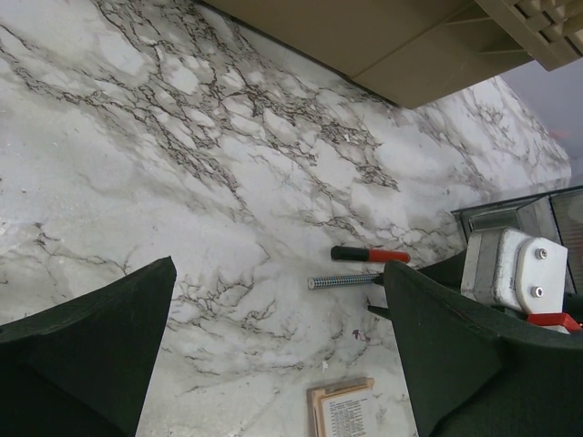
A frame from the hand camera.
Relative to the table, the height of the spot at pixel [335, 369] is 0 cm.
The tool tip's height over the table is 13 cm.
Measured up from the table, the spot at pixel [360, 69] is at 3 cm.
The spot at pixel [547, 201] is 11 cm above the table.
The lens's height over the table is 25 cm.
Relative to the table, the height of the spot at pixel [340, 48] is 4 cm.
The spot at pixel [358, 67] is 3 cm above the table.
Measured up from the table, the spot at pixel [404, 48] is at 8 cm.
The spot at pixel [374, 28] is 8 cm above the table.
